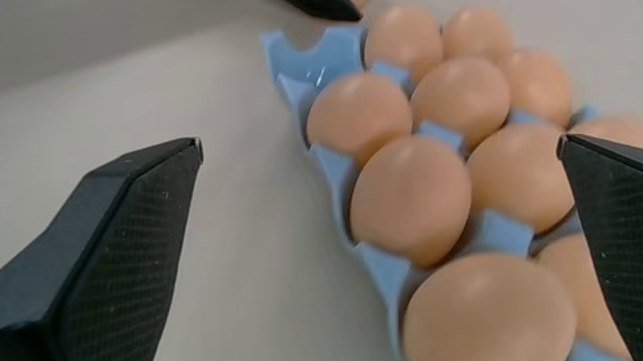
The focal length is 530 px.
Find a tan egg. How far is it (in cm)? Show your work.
Position in the image: (462, 96)
Edge pixels: (424, 78), (505, 116)
Size in the image = √((505 - 424)² + (116 - 78)²) = 89 px
Real size ≈ 4.0 cm
Distance from the camera = focal length · real size / size in the image = 530 · 4.0 / 89 = 23.8 cm
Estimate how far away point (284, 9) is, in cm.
35.1
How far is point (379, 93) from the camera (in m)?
0.21
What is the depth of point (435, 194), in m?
0.18
